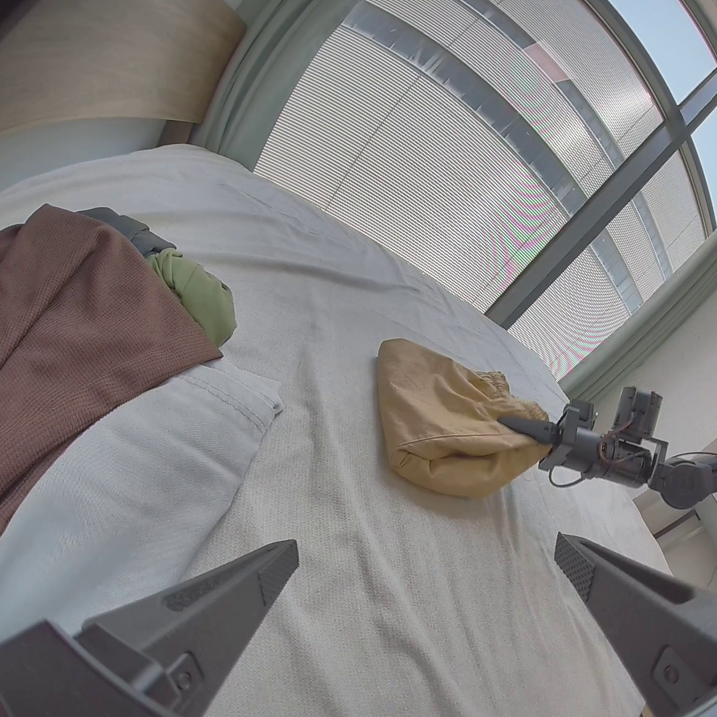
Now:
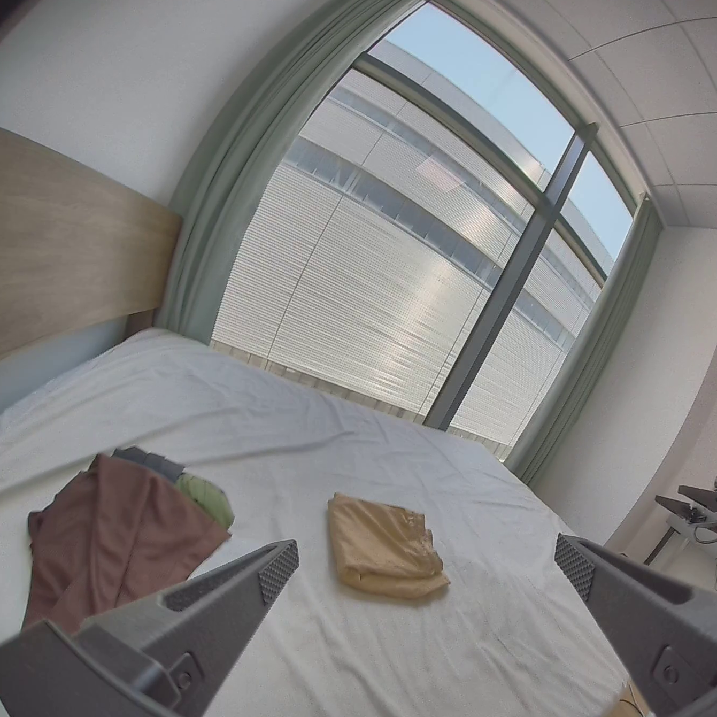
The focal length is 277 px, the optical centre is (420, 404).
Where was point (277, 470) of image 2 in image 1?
[320, 296]
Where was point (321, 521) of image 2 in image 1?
[370, 375]
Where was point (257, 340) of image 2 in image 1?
[313, 174]
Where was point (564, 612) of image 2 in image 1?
hidden
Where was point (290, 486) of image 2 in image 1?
[336, 319]
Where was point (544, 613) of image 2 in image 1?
hidden
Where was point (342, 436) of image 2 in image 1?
[405, 290]
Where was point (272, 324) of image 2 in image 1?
[334, 157]
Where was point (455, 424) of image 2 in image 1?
[519, 327]
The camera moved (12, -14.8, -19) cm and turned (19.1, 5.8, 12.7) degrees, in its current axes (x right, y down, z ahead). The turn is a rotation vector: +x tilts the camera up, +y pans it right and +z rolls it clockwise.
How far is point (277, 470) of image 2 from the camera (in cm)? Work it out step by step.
Same point in image 1: (320, 296)
Lens distortion: too large to triangulate
Depth ≈ 61.4 cm
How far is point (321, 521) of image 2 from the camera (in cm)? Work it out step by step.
Same point in image 1: (370, 375)
Lens distortion: too large to triangulate
Depth ≈ 54.6 cm
